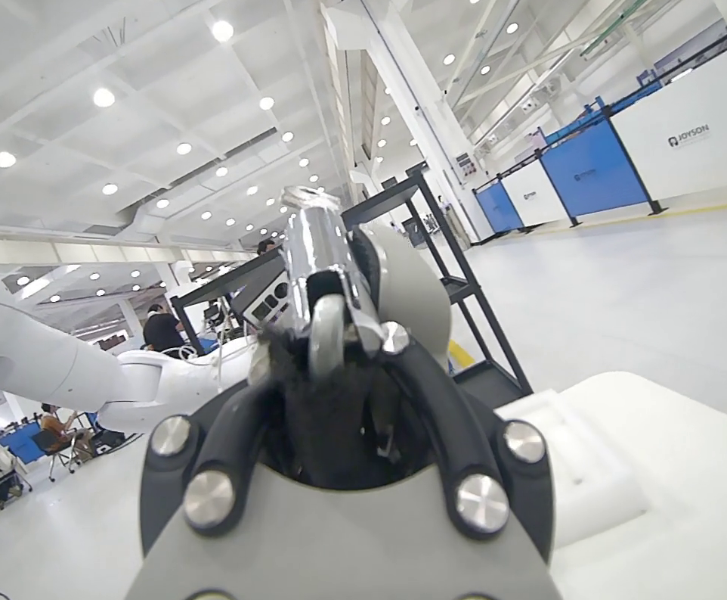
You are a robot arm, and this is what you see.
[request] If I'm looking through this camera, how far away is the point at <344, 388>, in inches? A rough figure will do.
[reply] Close to 3 in.
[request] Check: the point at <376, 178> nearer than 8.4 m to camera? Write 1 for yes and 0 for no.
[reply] 1
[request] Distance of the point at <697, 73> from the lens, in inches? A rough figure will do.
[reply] Estimated at 87 in.
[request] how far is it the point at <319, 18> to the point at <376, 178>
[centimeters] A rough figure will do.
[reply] ~253 cm
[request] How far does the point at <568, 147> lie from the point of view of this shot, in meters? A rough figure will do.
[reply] Roughly 3.46 m.
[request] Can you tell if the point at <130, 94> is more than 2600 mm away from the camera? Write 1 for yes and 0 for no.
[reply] 1
